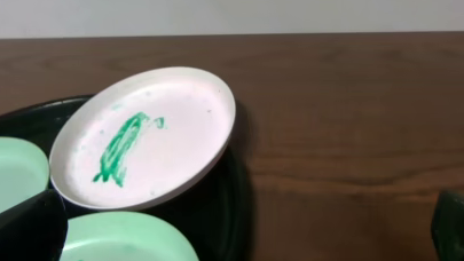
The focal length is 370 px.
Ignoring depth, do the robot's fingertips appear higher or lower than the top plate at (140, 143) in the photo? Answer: lower
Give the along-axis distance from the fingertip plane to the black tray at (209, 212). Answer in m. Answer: approximately 0.162 m
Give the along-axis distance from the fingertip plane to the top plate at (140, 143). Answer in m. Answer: approximately 0.234 m
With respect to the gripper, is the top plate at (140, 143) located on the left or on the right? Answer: left
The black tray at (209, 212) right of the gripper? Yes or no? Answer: no
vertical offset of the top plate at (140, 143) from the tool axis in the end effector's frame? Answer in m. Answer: down by 0.130 m
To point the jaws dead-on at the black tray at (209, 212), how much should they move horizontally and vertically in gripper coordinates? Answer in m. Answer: left by 0.029 m / down by 0.149 m
